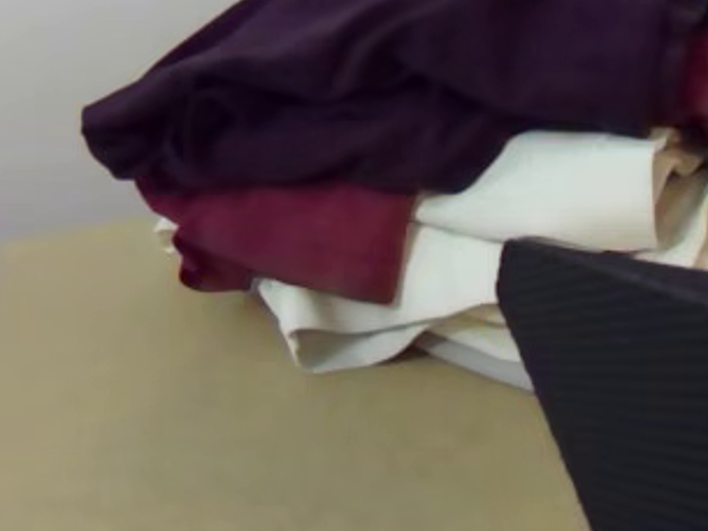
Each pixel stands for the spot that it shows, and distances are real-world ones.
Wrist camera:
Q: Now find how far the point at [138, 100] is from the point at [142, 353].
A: 0.128 metres
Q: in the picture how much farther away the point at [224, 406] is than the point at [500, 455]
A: 0.056 metres
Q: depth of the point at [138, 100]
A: 0.351 metres
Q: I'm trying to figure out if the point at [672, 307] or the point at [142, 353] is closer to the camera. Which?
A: the point at [672, 307]
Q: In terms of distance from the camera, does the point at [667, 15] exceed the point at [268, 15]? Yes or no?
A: no
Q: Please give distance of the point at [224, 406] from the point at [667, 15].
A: 0.239 metres
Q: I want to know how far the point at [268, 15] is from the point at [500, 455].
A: 0.223 metres
